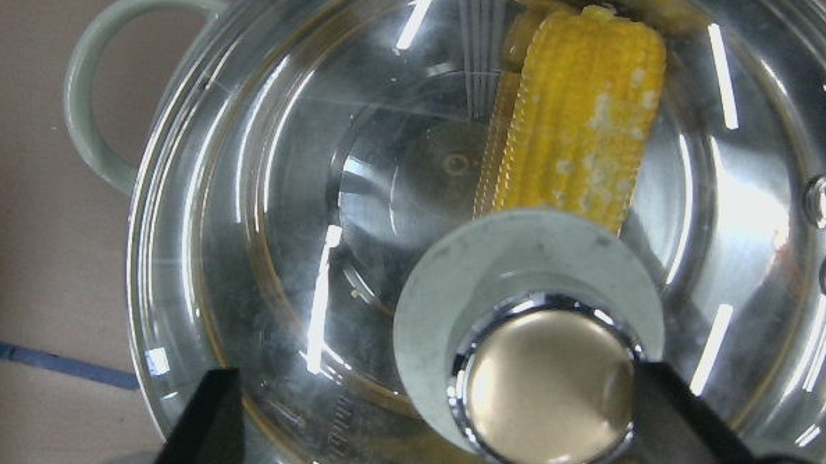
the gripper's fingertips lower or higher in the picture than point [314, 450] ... higher
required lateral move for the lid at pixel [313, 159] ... left
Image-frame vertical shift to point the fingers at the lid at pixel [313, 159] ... up
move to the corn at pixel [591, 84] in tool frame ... 6.1 centimetres right; 7.2 centimetres up; 7.7 centimetres forward
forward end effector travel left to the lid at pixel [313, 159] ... 12.2 centimetres
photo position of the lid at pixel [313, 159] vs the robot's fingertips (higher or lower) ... higher
